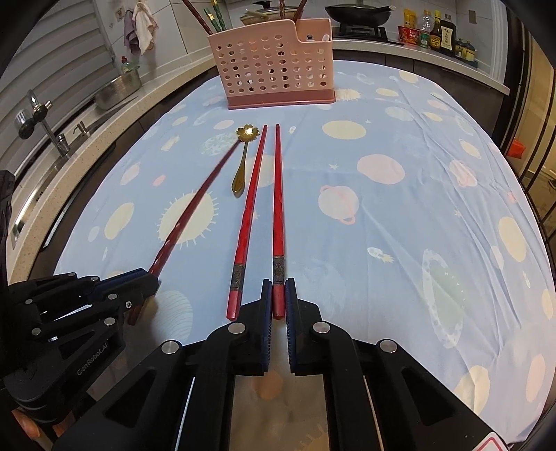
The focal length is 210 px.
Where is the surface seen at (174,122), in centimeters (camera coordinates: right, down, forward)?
(-20.3, -21.4, 34.0)

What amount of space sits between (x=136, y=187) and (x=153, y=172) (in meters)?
0.031

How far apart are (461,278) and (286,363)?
0.138m

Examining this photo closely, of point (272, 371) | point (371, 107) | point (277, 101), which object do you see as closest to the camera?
point (272, 371)

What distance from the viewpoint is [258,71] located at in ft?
0.851

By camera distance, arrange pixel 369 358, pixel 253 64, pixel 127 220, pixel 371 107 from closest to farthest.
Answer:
pixel 369 358, pixel 127 220, pixel 253 64, pixel 371 107

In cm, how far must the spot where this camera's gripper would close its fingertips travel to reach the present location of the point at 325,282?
3.0

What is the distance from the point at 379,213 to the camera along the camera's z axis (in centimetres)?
15.9

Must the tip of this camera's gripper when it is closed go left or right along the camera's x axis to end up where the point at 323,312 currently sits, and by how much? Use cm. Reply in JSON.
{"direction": "right", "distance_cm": 2.6}

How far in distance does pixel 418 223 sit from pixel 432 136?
0.543 feet

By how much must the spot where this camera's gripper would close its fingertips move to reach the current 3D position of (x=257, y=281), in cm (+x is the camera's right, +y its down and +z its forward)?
(-1.6, -0.4, 1.5)

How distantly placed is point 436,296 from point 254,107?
349mm

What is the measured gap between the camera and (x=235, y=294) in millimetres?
137

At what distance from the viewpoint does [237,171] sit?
21.5cm

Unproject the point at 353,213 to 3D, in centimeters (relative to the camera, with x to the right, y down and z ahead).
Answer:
(5.9, -1.6, 16.3)

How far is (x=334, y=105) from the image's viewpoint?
0.280 m

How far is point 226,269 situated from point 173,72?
897mm

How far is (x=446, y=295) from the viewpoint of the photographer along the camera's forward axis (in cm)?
11.2

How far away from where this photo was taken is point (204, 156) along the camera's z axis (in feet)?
0.797

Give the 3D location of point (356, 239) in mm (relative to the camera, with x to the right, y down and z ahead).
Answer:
(56, 5, 150)

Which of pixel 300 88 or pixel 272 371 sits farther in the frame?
pixel 300 88

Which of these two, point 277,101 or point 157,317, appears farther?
point 277,101

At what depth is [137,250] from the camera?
178 mm

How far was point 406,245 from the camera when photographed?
0.140 metres

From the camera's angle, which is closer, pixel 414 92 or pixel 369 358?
pixel 369 358

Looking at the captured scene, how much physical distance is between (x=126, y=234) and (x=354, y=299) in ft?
0.753

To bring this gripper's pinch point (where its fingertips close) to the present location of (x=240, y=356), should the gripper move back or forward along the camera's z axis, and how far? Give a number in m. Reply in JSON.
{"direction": "back", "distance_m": 0.065}
